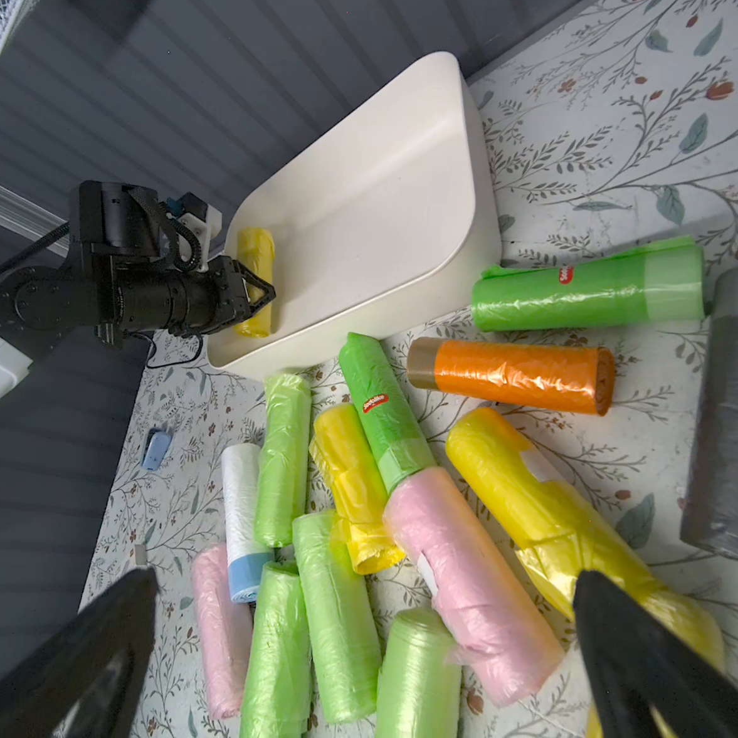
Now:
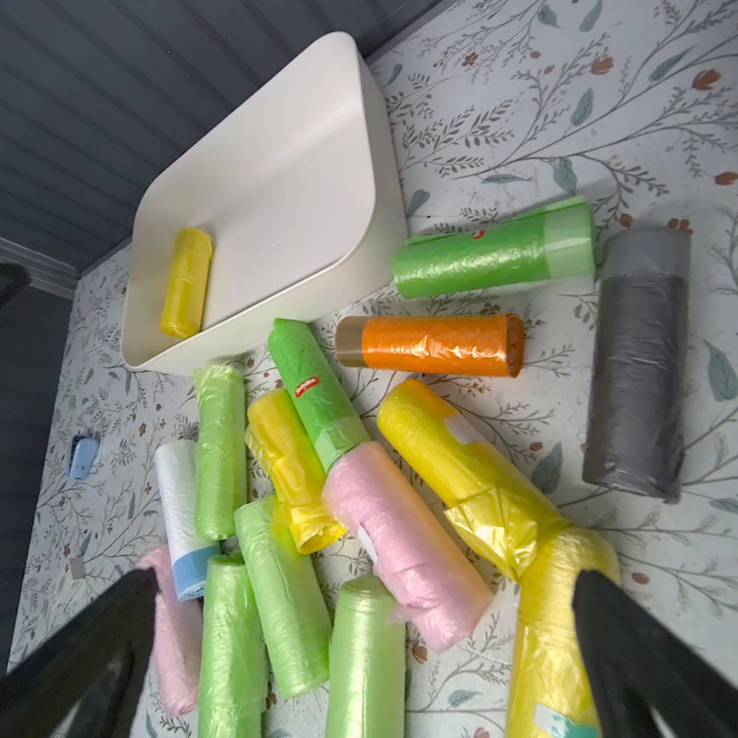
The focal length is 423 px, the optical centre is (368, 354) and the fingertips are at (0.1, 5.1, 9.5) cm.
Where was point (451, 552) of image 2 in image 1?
[519, 596]
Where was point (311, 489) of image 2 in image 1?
[373, 508]
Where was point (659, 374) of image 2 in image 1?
out of view
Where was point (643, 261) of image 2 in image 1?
out of view
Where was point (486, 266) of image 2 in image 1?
[573, 303]
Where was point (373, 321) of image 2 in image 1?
[448, 343]
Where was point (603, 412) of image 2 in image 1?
[711, 465]
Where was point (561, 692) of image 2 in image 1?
out of view
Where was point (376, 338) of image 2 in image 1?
[450, 361]
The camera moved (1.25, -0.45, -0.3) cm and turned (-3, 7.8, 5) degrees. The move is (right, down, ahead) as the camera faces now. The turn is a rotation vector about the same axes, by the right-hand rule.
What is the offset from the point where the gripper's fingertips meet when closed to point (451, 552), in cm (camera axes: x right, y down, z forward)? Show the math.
Same point in image 1: (519, 596)
Lens distortion: small
Corrected for the turn = (519, 596) rotated by (3, -7.8, -5) degrees = (472, 548)
Parallax in x = 472 - 451 = 21 px
Pixels from centre = 472 - 368 = 104 px
Depth = (focal length * move right - pixels from centre * move ahead) / parallax = (423 * 1.25 - 104 * (-0.3)) / 21 = (528.75 - (-31.2)) / 21 = 559.95 / 21 = 26.7 cm
Right of the camera ≈ 5.3 cm
Down from the camera ≈ 11.7 cm
From the fingertips = (right, down, depth) - fingertips = (5.3, 11.7, 26.7) - (0.1, 5.1, 9.5) = (5.2, 6.6, 17.2) cm
Would the fingertips close on that exact spot? no
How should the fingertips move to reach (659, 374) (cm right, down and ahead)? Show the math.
Same point in image 1: out of view, so can't triangulate
Depth ≈ 23.2 cm
Right of the camera ≈ 16.1 cm
Down from the camera ≈ 1.0 cm
From the fingertips = (right, down, depth) - fingertips = (16.1, 1.0, 23.2) - (0.1, 5.1, 9.5) = (16.0, -4.1, 13.7) cm
Would the fingertips close on that exact spot? no
